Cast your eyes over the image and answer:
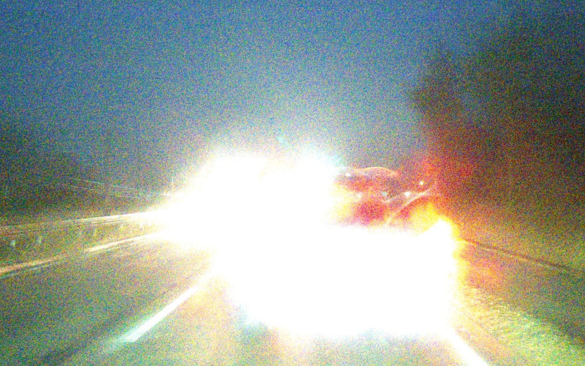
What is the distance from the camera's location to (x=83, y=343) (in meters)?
6.83

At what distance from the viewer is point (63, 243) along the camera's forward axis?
633 inches

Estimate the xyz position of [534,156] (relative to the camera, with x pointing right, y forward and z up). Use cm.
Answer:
(930, 2422, 98)

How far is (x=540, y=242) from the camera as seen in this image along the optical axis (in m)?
19.3

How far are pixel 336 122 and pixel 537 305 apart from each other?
4.33 meters

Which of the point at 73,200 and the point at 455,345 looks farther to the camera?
the point at 73,200

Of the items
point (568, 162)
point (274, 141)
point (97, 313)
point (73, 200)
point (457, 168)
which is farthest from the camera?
point (73, 200)

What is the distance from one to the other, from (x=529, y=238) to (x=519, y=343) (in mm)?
15473

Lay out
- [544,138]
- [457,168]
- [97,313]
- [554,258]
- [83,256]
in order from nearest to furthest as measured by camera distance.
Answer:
[97,313] < [83,256] < [554,258] < [544,138] < [457,168]

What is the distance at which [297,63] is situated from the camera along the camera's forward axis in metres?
5.92

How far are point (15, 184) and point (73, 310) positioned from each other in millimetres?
31175

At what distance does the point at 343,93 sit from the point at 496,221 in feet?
74.6

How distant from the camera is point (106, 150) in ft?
112

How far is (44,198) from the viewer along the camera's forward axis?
3851cm

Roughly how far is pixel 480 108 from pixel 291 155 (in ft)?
96.2

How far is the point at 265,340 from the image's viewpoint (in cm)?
569

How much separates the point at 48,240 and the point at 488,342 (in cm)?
1116

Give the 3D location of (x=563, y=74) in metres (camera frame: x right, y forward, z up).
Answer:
(9.76, 22.71, 3.73)

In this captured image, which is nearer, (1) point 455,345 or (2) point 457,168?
(1) point 455,345

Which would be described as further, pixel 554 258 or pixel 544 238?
pixel 544 238

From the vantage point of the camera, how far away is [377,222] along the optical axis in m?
5.81

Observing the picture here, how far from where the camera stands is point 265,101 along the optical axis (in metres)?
5.71

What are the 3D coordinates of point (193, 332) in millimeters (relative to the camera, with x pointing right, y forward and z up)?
(-1126, 7385, -1624)
